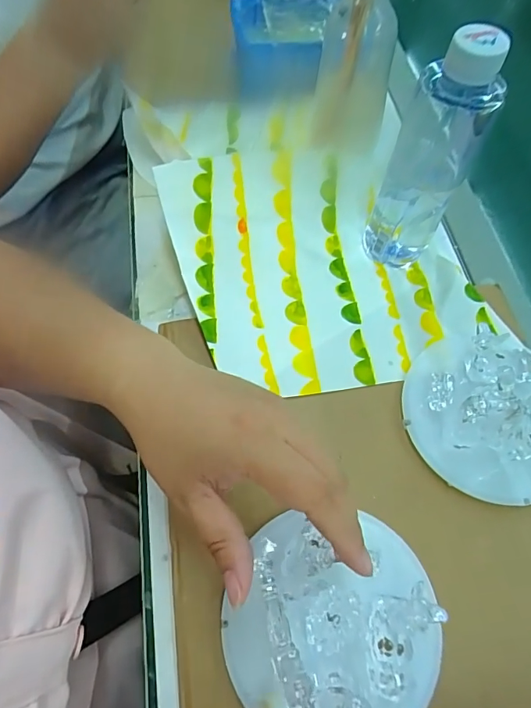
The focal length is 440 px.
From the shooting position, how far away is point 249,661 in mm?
252

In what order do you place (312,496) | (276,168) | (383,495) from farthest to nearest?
(276,168) → (383,495) → (312,496)

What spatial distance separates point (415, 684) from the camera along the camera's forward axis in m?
0.244

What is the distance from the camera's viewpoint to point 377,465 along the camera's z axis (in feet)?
1.027

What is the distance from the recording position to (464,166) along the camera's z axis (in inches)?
12.90

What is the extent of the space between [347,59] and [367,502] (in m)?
0.366

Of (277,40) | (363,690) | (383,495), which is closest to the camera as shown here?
(363,690)

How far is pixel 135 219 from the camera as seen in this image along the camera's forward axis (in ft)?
1.348

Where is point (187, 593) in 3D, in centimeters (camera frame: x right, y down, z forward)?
(-5.0, 15.3, 27.9)

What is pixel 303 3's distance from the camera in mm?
471

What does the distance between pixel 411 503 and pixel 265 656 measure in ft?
0.448

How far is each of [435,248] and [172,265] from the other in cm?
24.4

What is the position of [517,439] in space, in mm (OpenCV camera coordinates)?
(178, 61, 309)

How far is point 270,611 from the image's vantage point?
0.260 meters

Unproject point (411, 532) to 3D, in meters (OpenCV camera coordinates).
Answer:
(0.101, 0.124, 0.303)

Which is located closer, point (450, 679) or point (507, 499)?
point (450, 679)

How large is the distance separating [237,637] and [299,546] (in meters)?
0.062

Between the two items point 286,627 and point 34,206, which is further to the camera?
point 34,206

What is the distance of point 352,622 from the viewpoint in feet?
0.839

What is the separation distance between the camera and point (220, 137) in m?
0.444

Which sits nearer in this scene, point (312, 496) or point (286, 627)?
point (312, 496)

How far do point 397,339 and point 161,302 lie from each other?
201mm

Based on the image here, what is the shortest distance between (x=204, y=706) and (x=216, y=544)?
12.1 centimetres
